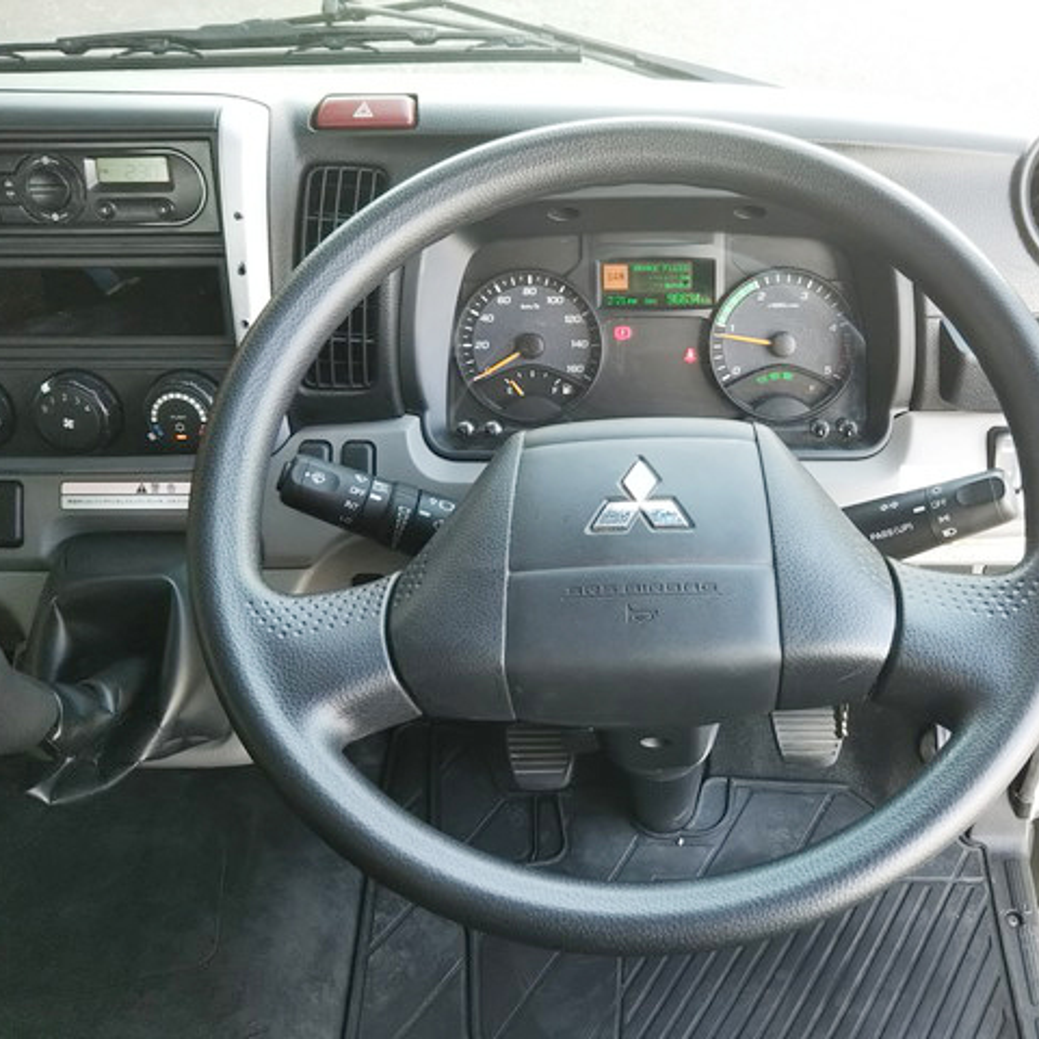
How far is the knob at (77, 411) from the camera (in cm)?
69.7
